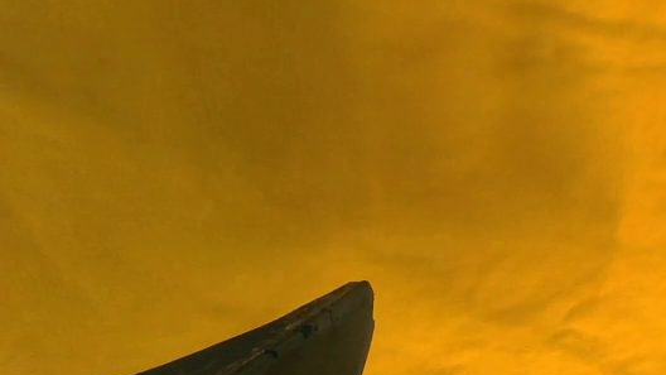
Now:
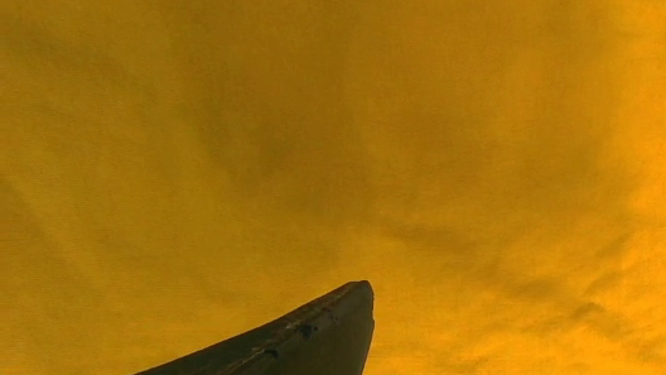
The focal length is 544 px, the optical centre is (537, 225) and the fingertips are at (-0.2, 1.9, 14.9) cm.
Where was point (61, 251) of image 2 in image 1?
[59, 270]
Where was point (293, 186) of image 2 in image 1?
[278, 212]
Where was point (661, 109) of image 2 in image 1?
[630, 140]
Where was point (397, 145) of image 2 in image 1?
[377, 176]
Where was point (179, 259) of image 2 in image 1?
[173, 277]
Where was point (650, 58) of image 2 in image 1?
[615, 92]
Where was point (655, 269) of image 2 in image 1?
[628, 293]
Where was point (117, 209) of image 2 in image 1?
[113, 231]
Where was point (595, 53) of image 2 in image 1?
[564, 88]
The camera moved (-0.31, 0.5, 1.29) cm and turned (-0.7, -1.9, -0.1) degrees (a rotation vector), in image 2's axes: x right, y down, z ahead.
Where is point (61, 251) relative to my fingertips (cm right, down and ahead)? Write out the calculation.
In image 1: (59, 270)
Lens distortion: small
Without the rotation = (59, 270) rotated by (0.7, 1.9, 0.1) degrees = (90, 261)
Disparity in x = 90 - 61 = 29 px
Pixels from centre = 90 - 537 = -447 px
Depth = (focal length * move right - pixels from centre * move ahead) / disparity = (544 * (-0.31) - (-447) * 1.29) / 29 = (-168.64 - (-576.63)) / 29 = 407.99 / 29 = 14.1 cm
Right of the camera: about -12.5 cm
Down from the camera: about 0.7 cm
Offset = (right, down, depth) - fingertips = (-12.5, 0.7, 14.1) - (-0.2, 1.9, 14.9) = (-12.3, -1.2, -0.8) cm
If I closed now, would that point be between the fingertips? no
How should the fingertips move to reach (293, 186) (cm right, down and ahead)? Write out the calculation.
In image 1: (278, 212)
Lens distortion: small
Without the rotation = (278, 212) rotated by (0.7, 1.9, 0.1) degrees = (300, 205)
Disparity in y = 205 - 186 = 19 px
Pixels from centre = 205 - 225 = -20 px
Depth = (focal length * move down - pixels from centre * move ahead) / disparity = (544 * 0.5 - (-20) * 1.29) / 19 = (272 - (-25.8)) / 19 = 297.8 / 19 = 15.7 cm
Right of the camera = (x - centre x) * depth / focal length = (293 - 537) * 15.7 / 544 = -7.0 cm
Down from the camera = (y - centre y) * depth / focal length = (186 - 225) * 15.7 / 544 = -1.1 cm
Offset = (right, down, depth) - fingertips = (-7.0, -1.1, 15.7) - (-0.2, 1.9, 14.9) = (-6.8, -3.0, 0.8) cm
If I closed now, would that point be between the fingertips? no
